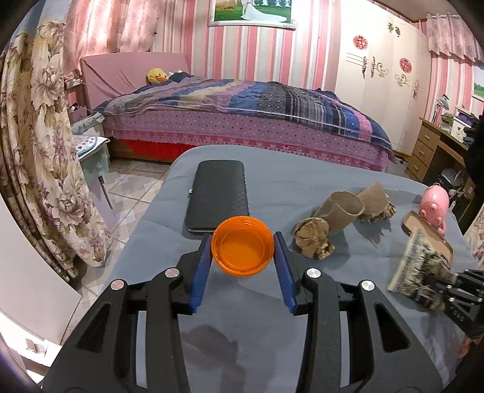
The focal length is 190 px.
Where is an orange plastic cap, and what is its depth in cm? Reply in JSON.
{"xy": [243, 245], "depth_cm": 11.8}
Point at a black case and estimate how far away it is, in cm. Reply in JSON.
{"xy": [218, 196], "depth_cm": 25.7}
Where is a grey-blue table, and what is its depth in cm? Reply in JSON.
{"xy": [318, 178], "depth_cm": 32.5}
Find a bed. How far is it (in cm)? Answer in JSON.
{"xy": [242, 121], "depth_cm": 98.0}
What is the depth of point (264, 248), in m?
0.114
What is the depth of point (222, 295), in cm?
15.9
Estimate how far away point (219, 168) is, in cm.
31.0
